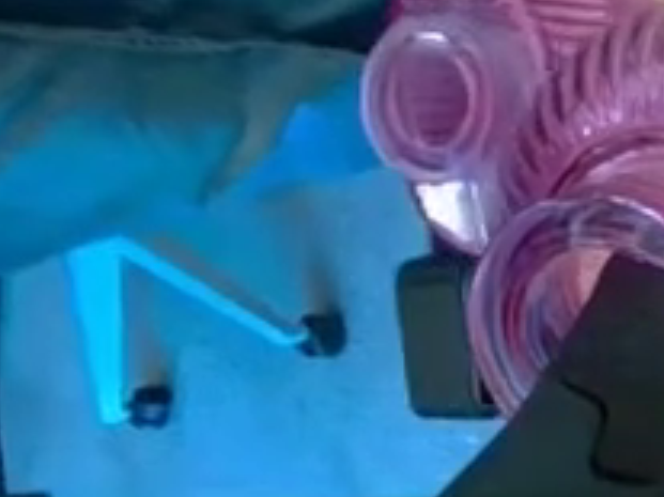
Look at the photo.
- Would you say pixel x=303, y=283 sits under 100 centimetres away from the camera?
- no
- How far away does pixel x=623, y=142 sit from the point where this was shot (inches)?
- Depth: 4.5 inches.
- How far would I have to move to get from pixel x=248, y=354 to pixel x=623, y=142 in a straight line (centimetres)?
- The distance is about 150.5 centimetres.
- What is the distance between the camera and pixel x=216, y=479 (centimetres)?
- I'd say 168.1 centimetres.
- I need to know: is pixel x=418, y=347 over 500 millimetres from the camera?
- no
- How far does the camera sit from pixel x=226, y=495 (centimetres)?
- I'd estimate 167.5 centimetres.
